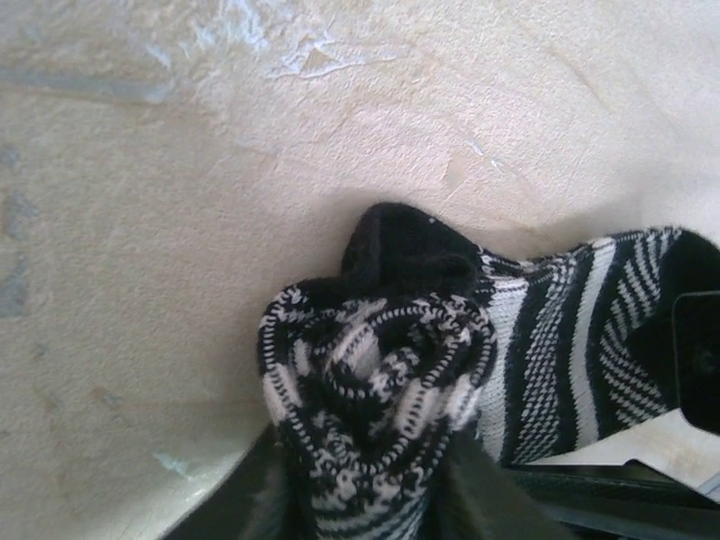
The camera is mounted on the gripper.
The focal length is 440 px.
Would you say the point at (231, 191) lies more than 13 cm from where the camera is?
Nope.
Would you say the point at (253, 279) lies more than 3.9 cm from where the camera is?
Yep.
Would you say the point at (248, 147) lies more than 3 cm from where the camera is?
Yep.
